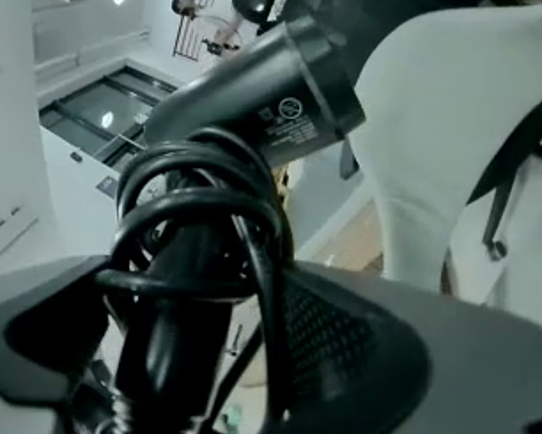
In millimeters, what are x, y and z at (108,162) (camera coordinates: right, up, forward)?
(-2671, 802, 3843)

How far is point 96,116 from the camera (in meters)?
4.19

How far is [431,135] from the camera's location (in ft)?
1.35

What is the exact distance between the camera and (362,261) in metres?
1.34

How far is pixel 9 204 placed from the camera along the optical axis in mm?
1879

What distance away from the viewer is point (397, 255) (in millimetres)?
459

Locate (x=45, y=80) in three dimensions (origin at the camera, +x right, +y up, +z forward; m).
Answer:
(-4.356, 2.458, 3.468)

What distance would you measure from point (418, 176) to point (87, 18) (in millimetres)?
6458

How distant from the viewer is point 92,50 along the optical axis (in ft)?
13.79

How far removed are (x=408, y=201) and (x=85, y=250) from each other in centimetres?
316.1

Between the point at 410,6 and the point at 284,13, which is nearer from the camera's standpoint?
the point at 410,6

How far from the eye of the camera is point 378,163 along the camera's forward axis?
46.1 cm

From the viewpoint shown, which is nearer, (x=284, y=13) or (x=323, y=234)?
(x=284, y=13)

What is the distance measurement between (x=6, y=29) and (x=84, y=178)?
2471 millimetres

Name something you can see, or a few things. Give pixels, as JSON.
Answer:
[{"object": "hair dryer", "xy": [255, 100]}]

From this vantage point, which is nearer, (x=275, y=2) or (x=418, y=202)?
(x=418, y=202)

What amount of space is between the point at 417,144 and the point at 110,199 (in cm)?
352.9

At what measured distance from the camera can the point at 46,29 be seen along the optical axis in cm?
287.9
